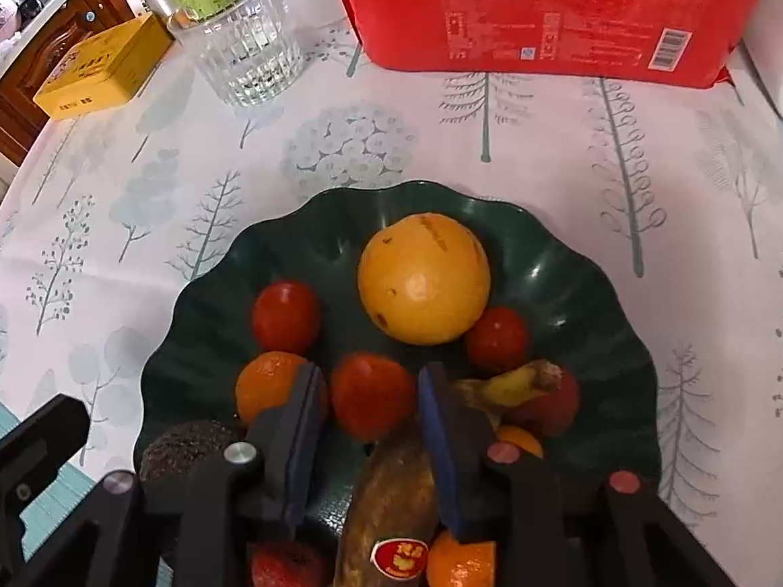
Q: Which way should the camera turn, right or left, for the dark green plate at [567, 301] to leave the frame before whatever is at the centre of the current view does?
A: left
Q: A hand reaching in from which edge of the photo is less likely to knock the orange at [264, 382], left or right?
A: right
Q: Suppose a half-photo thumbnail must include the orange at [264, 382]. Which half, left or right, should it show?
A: left
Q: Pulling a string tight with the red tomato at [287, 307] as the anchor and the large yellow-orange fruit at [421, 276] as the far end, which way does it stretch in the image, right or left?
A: right
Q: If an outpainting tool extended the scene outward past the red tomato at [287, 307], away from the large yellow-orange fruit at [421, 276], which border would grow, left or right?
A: left
